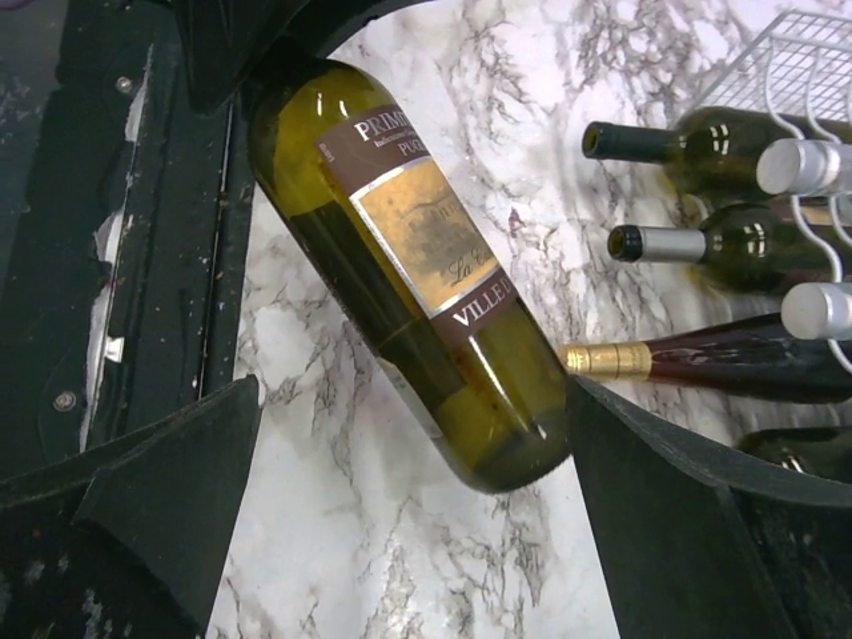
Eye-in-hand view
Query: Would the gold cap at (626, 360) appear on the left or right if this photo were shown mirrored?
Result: left
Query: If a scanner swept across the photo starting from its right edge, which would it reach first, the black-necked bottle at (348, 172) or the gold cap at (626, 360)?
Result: the gold cap
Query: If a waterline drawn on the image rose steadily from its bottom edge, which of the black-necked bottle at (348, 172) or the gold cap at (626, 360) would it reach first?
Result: the gold cap
